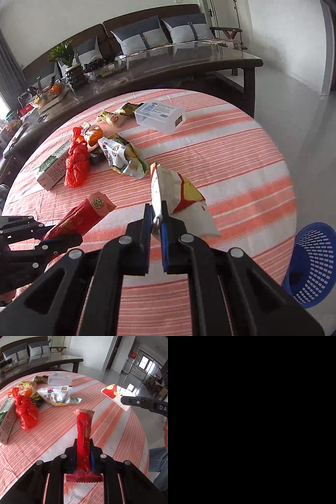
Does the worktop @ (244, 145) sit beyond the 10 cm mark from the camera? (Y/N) Y
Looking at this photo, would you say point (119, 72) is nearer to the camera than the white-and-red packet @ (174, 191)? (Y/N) N
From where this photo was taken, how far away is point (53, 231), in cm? 14 cm
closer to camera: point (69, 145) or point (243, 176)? point (243, 176)
